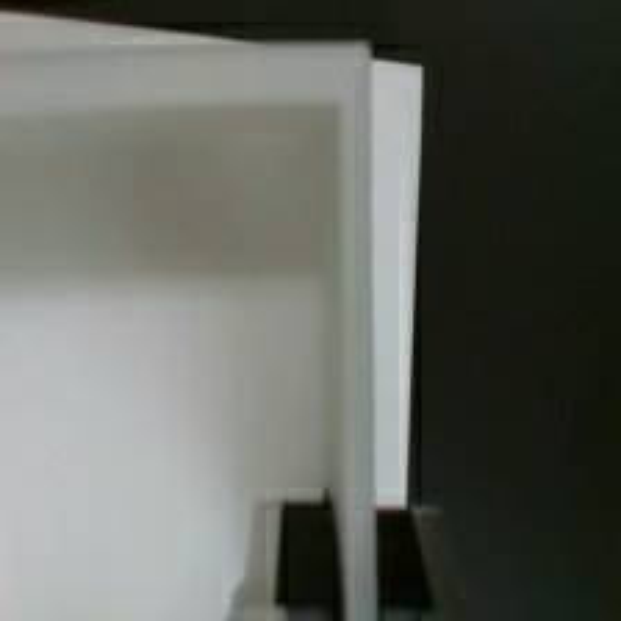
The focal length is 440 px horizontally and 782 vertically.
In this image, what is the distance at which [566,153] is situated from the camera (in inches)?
7.32

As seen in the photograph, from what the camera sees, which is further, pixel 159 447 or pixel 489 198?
pixel 489 198

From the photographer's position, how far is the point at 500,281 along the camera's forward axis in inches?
7.34

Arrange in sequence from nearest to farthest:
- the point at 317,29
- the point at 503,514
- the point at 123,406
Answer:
1. the point at 123,406
2. the point at 317,29
3. the point at 503,514

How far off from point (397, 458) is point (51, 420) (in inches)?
4.38

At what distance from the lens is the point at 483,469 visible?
0.627 feet

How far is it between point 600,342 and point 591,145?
0.159ft

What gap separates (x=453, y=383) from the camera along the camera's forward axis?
0.187 meters

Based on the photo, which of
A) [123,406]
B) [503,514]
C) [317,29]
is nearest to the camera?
[123,406]

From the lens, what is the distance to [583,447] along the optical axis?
196mm

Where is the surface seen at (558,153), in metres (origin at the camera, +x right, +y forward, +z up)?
(0.103, 0.185, 0.036)

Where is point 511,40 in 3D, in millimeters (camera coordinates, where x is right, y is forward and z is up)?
(80, 180, 61)

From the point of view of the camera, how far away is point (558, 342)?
191mm

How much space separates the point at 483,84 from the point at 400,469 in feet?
0.313

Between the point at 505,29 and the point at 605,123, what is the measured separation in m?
0.050

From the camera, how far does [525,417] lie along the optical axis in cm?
19.2

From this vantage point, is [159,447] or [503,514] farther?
[503,514]

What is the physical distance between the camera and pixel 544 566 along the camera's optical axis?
197 mm

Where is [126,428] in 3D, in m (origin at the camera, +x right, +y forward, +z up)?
(-0.055, 0.129, -0.020)

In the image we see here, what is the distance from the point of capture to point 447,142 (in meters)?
0.180

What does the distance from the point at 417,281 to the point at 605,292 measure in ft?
0.278

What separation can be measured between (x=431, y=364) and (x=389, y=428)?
3.8 centimetres
